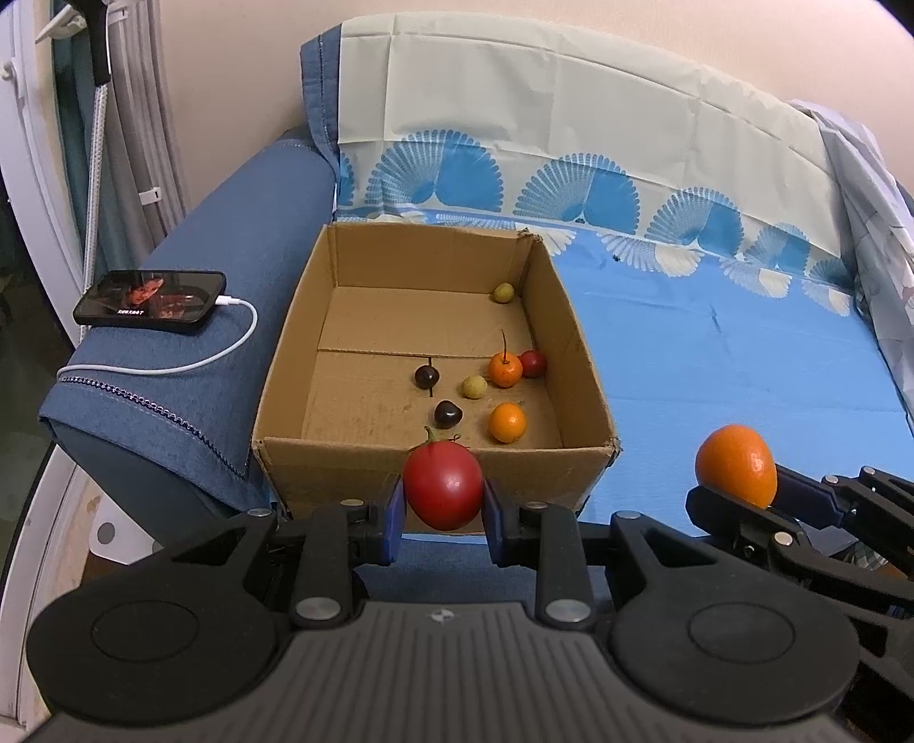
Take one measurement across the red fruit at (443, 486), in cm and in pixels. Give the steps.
Physical size ≈ 3.2 cm
Edges: (443, 440), (443, 531)
Apparent size = 531 - 440 = 91 px
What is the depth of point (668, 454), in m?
0.457
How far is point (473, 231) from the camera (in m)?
0.524
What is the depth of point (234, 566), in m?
0.068
